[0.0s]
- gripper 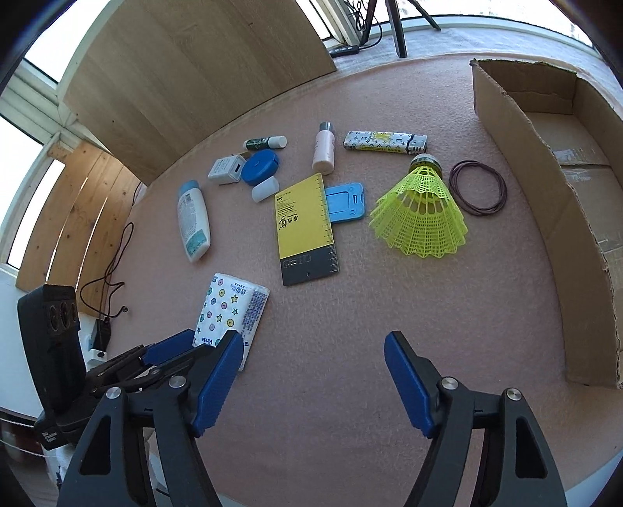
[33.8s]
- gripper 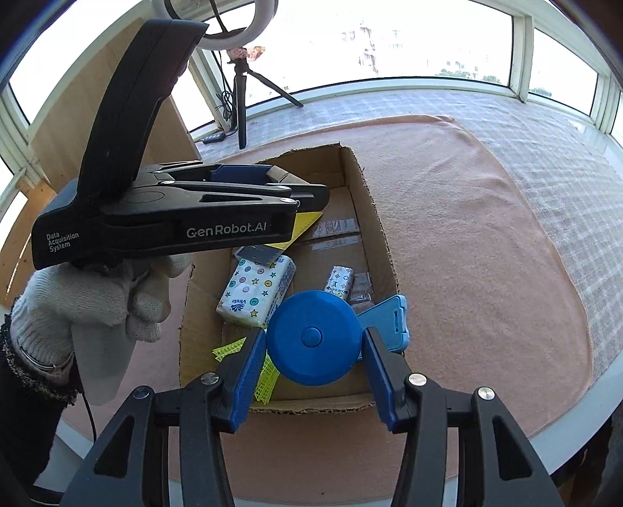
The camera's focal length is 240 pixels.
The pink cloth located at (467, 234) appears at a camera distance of 0.230 metres.
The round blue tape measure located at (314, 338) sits 0.112 metres from the camera.
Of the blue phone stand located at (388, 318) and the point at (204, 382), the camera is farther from the blue phone stand located at (388, 318).
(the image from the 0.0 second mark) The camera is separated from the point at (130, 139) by 0.383 metres.
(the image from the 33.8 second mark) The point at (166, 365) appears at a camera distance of 0.234 metres.
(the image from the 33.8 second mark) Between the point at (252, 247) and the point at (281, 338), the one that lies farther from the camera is the point at (252, 247).
